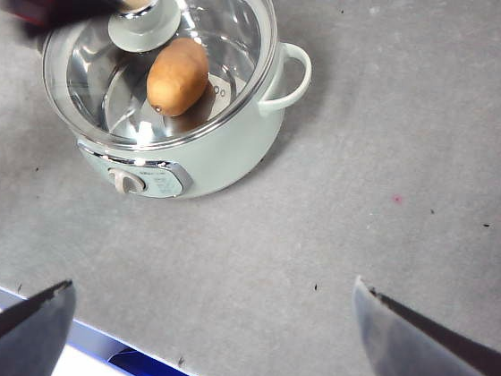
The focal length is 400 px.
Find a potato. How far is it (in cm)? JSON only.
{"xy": [177, 77], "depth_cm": 42.3}
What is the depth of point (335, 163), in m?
0.475
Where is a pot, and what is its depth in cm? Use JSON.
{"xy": [228, 147], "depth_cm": 39.6}
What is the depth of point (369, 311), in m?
0.122
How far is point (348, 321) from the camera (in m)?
0.413
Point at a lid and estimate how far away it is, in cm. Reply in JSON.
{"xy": [228, 37], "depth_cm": 47.5}
